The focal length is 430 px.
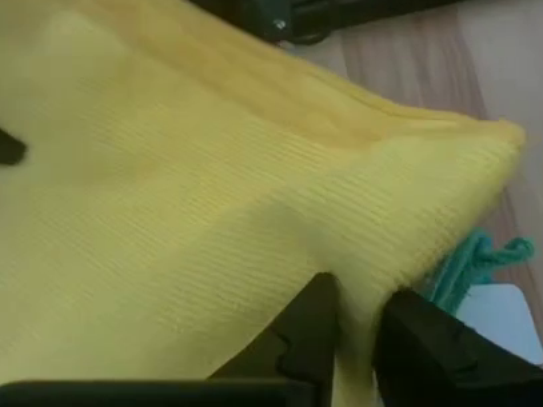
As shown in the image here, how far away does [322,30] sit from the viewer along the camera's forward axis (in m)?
0.313

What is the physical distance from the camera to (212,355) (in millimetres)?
121

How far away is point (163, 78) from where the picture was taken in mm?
153

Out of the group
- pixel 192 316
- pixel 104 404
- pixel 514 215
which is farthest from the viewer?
pixel 514 215

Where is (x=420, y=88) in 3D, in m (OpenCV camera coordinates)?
(0.095, -0.072, 0.268)

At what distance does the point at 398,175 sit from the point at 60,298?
11.4 cm

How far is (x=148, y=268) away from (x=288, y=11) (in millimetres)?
233

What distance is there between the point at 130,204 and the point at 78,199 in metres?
0.021

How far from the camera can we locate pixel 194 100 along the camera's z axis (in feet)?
0.490

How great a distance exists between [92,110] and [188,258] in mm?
63

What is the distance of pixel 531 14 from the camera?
273 millimetres

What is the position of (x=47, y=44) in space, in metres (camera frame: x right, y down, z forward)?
(-0.073, -0.052, 0.150)

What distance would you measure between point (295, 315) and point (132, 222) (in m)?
0.082

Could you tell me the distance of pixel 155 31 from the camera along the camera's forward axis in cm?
15.9

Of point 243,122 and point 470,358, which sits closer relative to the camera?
point 470,358

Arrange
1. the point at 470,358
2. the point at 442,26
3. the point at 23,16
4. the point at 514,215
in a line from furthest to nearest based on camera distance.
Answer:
the point at 442,26
the point at 514,215
the point at 23,16
the point at 470,358

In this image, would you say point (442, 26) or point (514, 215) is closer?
point (514, 215)

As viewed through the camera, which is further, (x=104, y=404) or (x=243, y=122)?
(x=243, y=122)

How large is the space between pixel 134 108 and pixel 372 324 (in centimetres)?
10.7

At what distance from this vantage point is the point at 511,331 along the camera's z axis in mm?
180

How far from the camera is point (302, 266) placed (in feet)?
0.367

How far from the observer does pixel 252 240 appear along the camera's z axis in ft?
0.400

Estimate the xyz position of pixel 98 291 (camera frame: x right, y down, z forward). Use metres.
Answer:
(-0.054, 0.028, 0.141)
